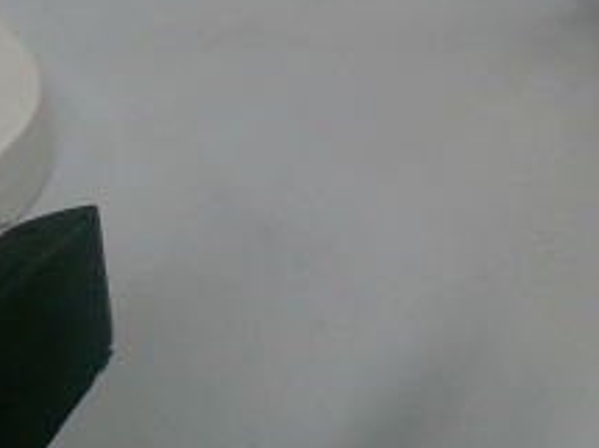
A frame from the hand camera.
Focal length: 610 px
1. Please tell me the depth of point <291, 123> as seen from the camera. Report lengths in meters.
That's 0.242m.
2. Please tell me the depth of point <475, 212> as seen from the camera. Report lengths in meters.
That's 0.227m.
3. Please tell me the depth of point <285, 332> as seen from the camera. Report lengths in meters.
That's 0.181m.
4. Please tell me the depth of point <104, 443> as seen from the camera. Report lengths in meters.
That's 0.153m.
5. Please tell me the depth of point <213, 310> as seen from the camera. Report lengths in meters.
That's 0.182m.
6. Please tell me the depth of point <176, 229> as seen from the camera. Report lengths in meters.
That's 0.199m.
